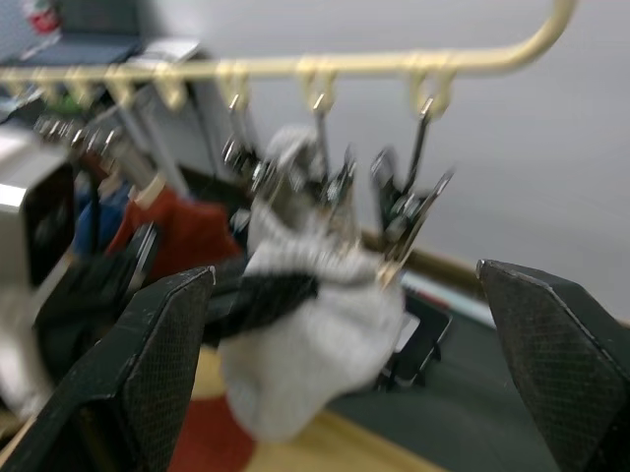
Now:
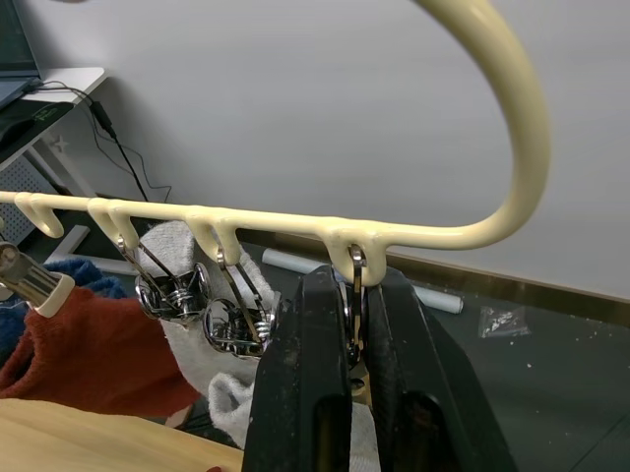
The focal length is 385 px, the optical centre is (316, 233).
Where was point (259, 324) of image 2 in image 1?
moved
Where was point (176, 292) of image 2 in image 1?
moved
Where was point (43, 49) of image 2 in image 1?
[149, 20]
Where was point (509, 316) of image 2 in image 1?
hidden
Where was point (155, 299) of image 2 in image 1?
moved
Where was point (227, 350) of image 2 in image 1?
moved
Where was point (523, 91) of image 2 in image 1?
moved
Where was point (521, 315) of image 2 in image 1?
hidden
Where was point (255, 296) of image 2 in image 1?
moved
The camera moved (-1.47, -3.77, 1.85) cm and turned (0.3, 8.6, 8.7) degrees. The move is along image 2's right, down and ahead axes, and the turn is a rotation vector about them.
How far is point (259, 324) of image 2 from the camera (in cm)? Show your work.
Same point in image 1: it moved, so can't triangulate
Estimated depth ≈ 11.8 cm
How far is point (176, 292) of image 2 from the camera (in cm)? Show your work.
Same point in image 1: it moved, so can't triangulate
Estimated depth ≈ 12.1 cm
